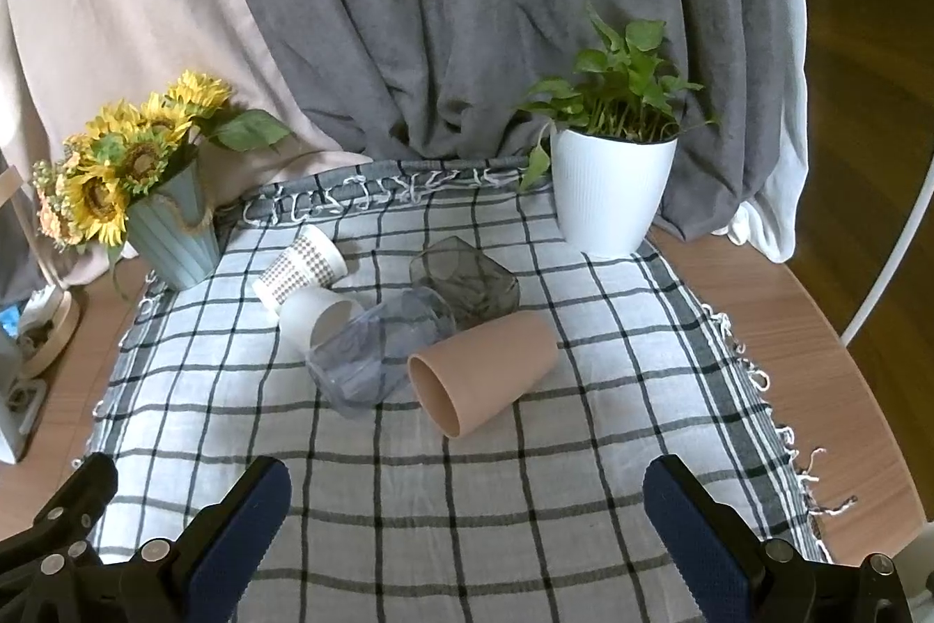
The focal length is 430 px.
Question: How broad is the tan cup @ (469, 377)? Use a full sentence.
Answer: Side to side, the width of the tan cup @ (469, 377) is about 67 mm.

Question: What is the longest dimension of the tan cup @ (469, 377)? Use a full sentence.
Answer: The overall length of the tan cup @ (469, 377) works out to 124 mm.

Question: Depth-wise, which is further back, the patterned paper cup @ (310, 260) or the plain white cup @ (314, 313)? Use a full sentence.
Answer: Between the patterned paper cup @ (310, 260) and the plain white cup @ (314, 313), the object deeper in the scene is the patterned paper cup.

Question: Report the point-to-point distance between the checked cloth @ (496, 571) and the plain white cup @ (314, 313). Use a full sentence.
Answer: From the checked cloth @ (496, 571) to the plain white cup @ (314, 313) it is 257 mm.

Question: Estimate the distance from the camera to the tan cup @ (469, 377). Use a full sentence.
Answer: The tan cup @ (469, 377) lies at roughly 306 mm from the camera.

